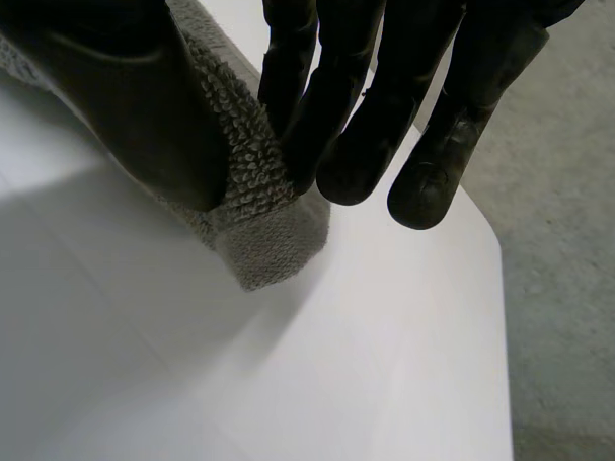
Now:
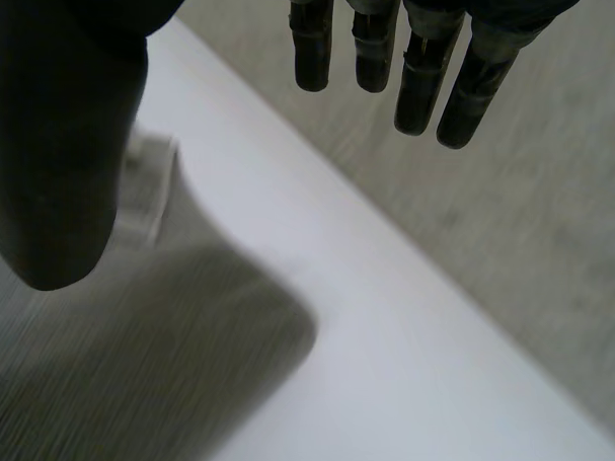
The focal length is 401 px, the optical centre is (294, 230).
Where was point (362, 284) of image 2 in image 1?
out of view
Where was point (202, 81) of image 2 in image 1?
out of view
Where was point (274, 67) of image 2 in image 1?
out of view
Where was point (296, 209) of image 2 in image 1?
out of view
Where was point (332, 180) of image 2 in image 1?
out of view
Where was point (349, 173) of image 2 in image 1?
out of view
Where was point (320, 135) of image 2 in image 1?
out of view
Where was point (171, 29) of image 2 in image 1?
out of view
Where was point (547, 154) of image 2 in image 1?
out of view
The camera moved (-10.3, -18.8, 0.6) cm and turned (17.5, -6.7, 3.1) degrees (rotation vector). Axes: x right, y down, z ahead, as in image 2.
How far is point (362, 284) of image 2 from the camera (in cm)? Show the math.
In image 1: out of view, so can't triangulate
Depth: about 45.0 cm
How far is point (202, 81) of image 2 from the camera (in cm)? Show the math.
In image 1: out of view, so can't triangulate
Depth: about 64.7 cm
